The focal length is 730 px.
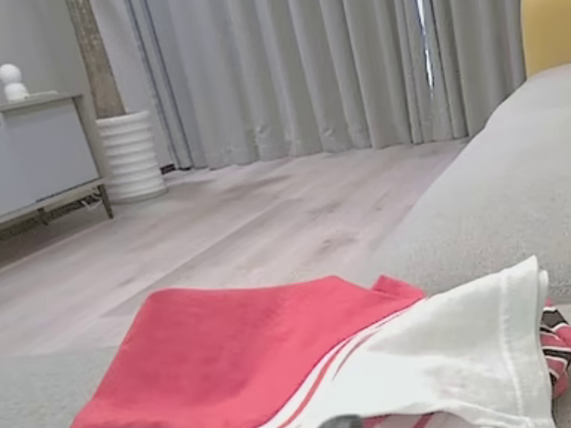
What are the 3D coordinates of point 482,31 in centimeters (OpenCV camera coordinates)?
(93.5, -87.9, 364.9)

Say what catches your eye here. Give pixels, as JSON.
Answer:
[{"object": "garment", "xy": [339, 399]}]

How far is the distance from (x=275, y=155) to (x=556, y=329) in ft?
12.792

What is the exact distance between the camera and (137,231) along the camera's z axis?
3.023 meters

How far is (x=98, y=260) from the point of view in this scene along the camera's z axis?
2.649 metres

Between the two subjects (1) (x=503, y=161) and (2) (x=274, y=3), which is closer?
(1) (x=503, y=161)

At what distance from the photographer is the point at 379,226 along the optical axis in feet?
7.728

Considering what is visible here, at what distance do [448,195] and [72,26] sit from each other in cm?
328.1

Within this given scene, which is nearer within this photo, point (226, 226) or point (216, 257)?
point (216, 257)

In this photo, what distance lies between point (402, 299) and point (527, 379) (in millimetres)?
100

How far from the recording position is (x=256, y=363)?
338 millimetres

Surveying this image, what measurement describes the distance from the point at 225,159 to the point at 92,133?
40.44 inches

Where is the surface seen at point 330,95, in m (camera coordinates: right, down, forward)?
(0.244, -0.590, 4.013)

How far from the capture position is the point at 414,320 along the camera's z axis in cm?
30.7

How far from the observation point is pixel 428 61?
3.785 meters

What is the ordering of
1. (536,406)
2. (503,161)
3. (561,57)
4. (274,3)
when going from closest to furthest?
1. (536,406)
2. (503,161)
3. (561,57)
4. (274,3)

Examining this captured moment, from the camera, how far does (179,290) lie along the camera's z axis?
0.359 m

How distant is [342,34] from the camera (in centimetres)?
391.9
